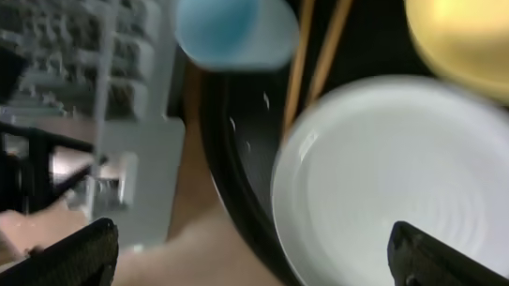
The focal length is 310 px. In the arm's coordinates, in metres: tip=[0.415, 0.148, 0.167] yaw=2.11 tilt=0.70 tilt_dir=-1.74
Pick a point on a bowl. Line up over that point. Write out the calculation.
Bowl: at (479, 22)
Spot straight below the gripper: (369, 169)
Gap right in the picture: about 0.069 m
Gap up in the picture: about 0.101 m
Picture right, in the arm's axes = (cos(yaw), sin(yaw)) = (cos(2.11), sin(2.11)) = (-0.513, 0.858)
Picture up, in the arm's axes = (-sin(yaw), cos(yaw)) = (-0.858, -0.513)
Move = gap right * picture right + gap up * picture up = 0.069 * (-0.513, 0.858) + 0.101 * (-0.858, -0.513) = (-0.122, 0.007) m
Target = tip + move = (0.415, 0.148) + (-0.122, 0.007) = (0.293, 0.155) m
Length of the move = sqrt((-0.122)^2 + 0.007^2) = 0.122 m
Lined up to begin with (within 0.02 m)? 0.122 >= 0.02, so no
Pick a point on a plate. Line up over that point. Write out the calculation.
Plate: at (413, 181)
Spot straight below the gripper: (369, 169)
Gap right in the picture: about 0.031 m
Gap up in the picture: about -0.005 m
Picture right, in the arm's axes = (cos(yaw), sin(yaw)) = (cos(2.11), sin(2.11)) = (-0.513, 0.858)
Picture up, in the arm's axes = (-sin(yaw), cos(yaw)) = (-0.858, -0.513)
Move = gap right * picture right + gap up * picture up = 0.031 * (-0.513, 0.858) + (-0.005) * (-0.858, -0.513) = (-0.012, 0.029) m
Target = tip + move = (0.415, 0.148) + (-0.012, 0.029) = (0.403, 0.177) m
Length of the move = sqrt((-0.012)^2 + 0.029^2) = 0.031 m
Lined up to begin with (within 0.02 m)? 0.031 >= 0.02, so no
